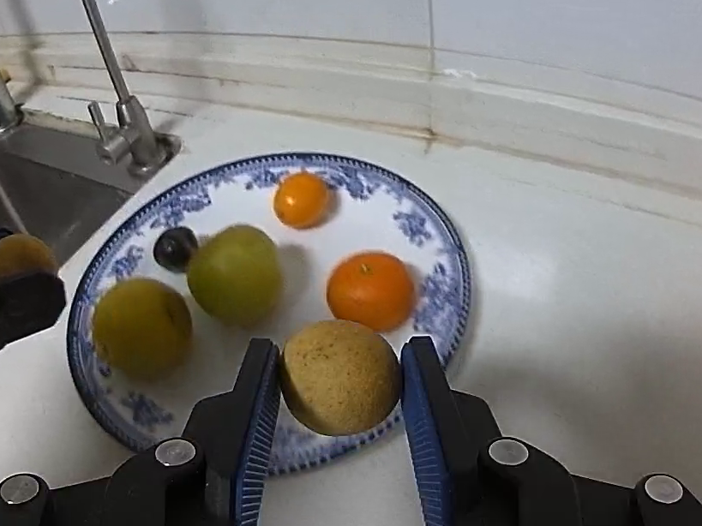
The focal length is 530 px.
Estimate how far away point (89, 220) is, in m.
0.378
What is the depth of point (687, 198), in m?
0.292
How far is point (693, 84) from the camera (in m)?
0.264
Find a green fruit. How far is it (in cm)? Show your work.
Pixel: (236, 275)
Edges: (198, 248), (279, 302)
Apparent span = sqrt((279 - 198)^2 + (302 - 248)^2) = 97 px
True span: about 4.7 cm
Depth = focal length * true span / apparent span = 530 * 4.7 / 97 = 25.7 cm
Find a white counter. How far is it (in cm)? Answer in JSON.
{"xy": [633, 307], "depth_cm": 24.2}
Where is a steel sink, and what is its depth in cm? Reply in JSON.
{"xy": [24, 188], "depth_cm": 43.5}
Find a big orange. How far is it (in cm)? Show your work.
Pixel: (369, 290)
Edges: (330, 274), (416, 304)
Apparent span = sqrt((416 - 330)^2 + (304 - 274)^2) = 91 px
True span: about 4.3 cm
Depth = focal length * true span / apparent span = 530 * 4.3 / 91 = 25.0 cm
